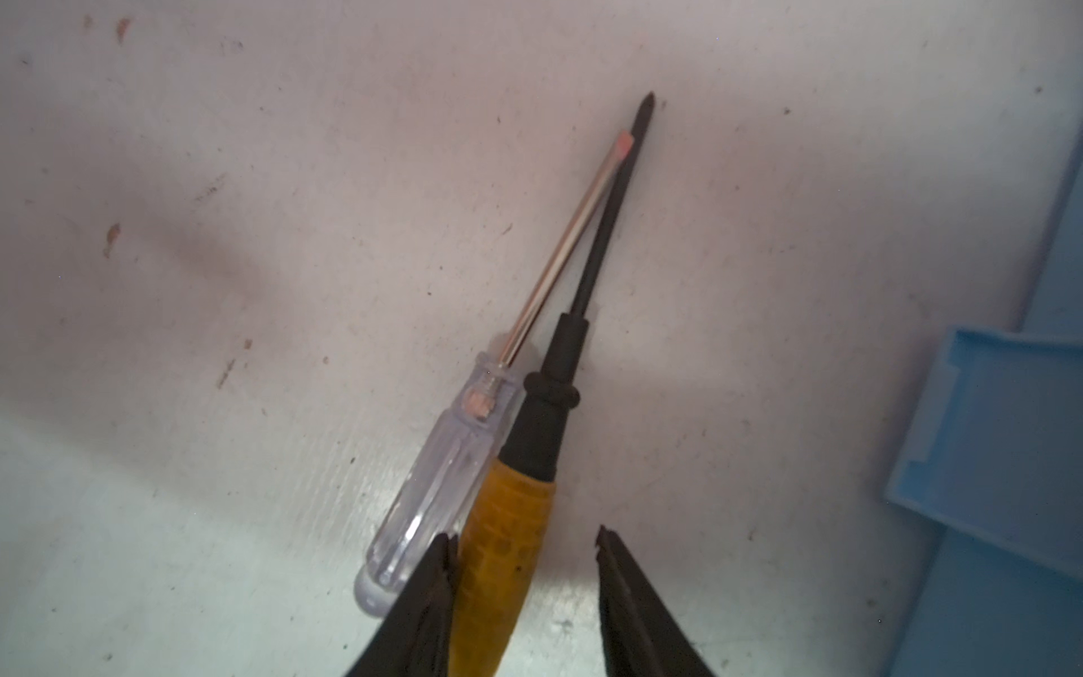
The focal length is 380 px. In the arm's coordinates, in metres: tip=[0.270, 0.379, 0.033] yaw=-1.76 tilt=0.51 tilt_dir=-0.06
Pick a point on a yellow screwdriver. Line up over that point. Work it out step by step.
Yellow screwdriver: at (509, 504)
Going straight down, the gripper lands at: (515, 553)
Gap right in the image ≈ -0.002 m
Gap up in the image ≈ 0.011 m
Image right, in the arm's axes = (cos(yaw), sin(yaw)) = (cos(-1.76), sin(-1.76)) = (-0.188, -0.982)
Image up, in the arm's axes = (-sin(yaw), cos(yaw)) = (0.982, -0.188)
Move = gap right × image right + gap up × image up = -0.002 × (-0.188, -0.982) + 0.011 × (0.982, -0.188) = (0.011, 0.000) m
New position = tip + move = (0.270, 0.379) + (0.011, 0.000) = (0.281, 0.379) m
Distance to move = √(0.011² + 0.000²) = 0.011 m
Lined up before moving (within 0.02 m)? 0.011 < 0.02, so yes
